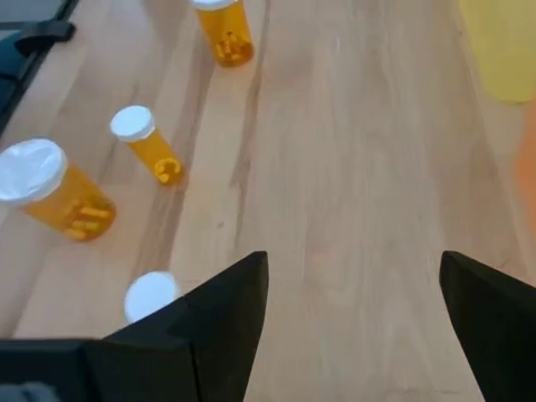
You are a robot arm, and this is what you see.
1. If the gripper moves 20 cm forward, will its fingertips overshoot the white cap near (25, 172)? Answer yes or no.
Yes.
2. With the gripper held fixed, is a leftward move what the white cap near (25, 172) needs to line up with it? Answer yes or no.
No.
